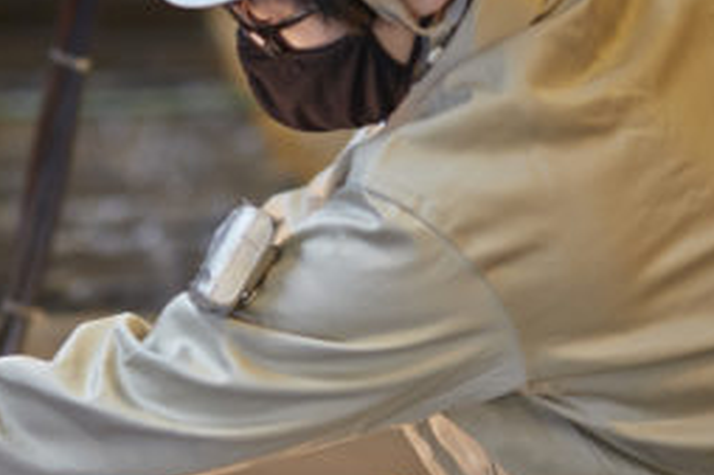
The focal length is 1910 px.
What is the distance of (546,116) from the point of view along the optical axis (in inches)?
84.2

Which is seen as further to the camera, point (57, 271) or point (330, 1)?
point (57, 271)

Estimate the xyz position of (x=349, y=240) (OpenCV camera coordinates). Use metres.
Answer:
(-0.01, 0.00, 2.11)

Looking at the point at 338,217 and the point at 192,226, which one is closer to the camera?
the point at 338,217

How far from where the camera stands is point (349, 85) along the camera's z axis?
7.53ft

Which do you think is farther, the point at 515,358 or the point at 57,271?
the point at 57,271

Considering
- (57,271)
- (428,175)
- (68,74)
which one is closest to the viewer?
(428,175)

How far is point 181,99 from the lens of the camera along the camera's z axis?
29.8 feet

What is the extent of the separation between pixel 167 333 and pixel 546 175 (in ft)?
1.50

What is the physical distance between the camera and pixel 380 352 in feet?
6.89

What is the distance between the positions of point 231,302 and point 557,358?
37 centimetres

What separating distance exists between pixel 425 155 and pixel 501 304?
18 cm

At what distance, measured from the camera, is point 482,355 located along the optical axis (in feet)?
7.04

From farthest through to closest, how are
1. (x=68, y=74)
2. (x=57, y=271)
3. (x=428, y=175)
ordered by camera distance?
(x=57, y=271)
(x=68, y=74)
(x=428, y=175)

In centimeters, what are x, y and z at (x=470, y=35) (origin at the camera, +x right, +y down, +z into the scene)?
(13, -23, 221)

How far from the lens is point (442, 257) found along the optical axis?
208cm

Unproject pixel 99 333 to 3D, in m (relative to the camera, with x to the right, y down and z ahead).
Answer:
(-0.30, 0.11, 2.21)

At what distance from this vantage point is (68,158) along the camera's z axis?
3776 millimetres

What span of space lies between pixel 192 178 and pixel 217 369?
212 inches

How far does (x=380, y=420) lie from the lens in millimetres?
2176

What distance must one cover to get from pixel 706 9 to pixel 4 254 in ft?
13.6

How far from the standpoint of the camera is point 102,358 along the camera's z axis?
2144 millimetres

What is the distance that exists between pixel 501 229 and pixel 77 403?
0.51 meters
